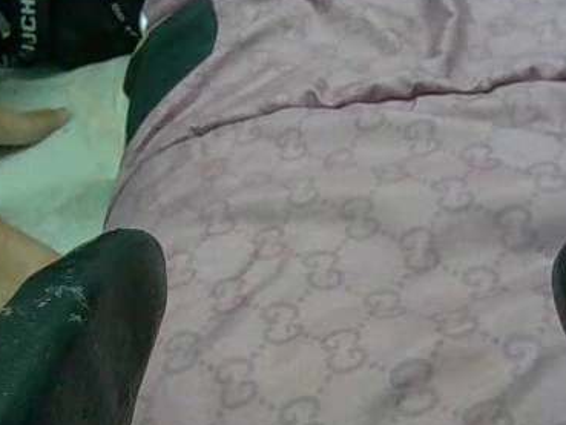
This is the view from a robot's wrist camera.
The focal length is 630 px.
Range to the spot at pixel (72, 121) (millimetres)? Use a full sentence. Measured from the camera, the spot at pixel (72, 121) is 975 mm away.
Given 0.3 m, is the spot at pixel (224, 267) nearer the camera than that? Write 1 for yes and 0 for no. 1
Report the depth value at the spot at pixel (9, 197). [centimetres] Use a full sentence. The spot at pixel (9, 197) sits 89.5 cm from the camera.
